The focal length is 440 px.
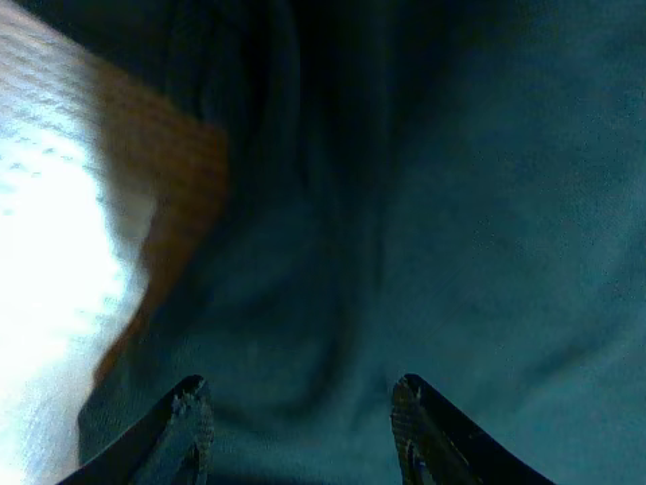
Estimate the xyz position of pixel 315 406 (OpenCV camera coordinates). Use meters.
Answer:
(-0.003, 0.058, 0.154)

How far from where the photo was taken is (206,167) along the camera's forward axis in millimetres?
111

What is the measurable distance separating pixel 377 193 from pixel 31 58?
9.1cm

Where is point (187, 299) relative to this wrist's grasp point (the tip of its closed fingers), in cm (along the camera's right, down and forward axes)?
(-3.4, -1.7, 3.1)

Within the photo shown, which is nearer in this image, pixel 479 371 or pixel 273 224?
pixel 273 224

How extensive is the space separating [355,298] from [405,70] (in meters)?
0.070

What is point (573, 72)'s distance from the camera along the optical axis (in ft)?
0.422

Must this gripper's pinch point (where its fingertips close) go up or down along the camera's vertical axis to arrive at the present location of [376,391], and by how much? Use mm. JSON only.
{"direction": "down", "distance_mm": 21}

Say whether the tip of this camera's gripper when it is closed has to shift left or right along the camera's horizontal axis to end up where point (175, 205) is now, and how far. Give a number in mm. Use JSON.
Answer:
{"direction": "left", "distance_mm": 33}

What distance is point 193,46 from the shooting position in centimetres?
9.8

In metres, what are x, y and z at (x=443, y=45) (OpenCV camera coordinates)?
(0.031, -0.051, 0.115)

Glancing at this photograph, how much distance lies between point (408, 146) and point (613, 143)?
0.072 meters

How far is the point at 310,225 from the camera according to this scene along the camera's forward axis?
129 millimetres

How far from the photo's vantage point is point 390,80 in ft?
0.381

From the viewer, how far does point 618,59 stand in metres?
0.130

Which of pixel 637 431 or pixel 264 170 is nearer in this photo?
pixel 264 170

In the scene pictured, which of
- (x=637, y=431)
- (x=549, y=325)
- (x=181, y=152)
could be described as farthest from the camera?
(x=637, y=431)

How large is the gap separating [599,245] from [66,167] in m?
0.172

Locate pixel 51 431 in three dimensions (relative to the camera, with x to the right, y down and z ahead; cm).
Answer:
(-8.5, 5.9, 13.1)

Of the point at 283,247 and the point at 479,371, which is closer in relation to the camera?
the point at 283,247

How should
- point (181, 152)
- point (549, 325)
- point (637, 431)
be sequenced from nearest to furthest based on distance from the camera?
point (181, 152) < point (549, 325) < point (637, 431)

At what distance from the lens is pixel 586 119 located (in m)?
0.138

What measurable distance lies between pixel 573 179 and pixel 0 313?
17.6cm

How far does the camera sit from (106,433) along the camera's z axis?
0.137 meters

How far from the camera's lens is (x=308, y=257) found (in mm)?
133

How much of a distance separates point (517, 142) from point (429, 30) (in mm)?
46

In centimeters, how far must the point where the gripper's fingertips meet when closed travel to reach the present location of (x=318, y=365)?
5.4
